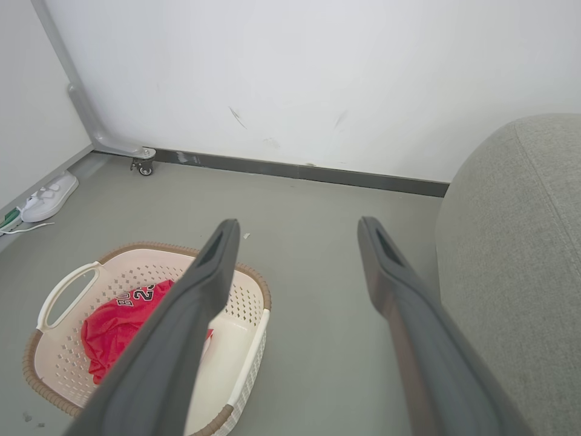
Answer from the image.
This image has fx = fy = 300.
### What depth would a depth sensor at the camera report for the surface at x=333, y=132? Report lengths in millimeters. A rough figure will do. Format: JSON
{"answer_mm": 689}

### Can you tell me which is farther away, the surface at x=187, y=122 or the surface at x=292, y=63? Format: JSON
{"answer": "surface at x=187, y=122"}

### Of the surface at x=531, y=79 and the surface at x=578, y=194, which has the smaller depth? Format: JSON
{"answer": "surface at x=578, y=194"}

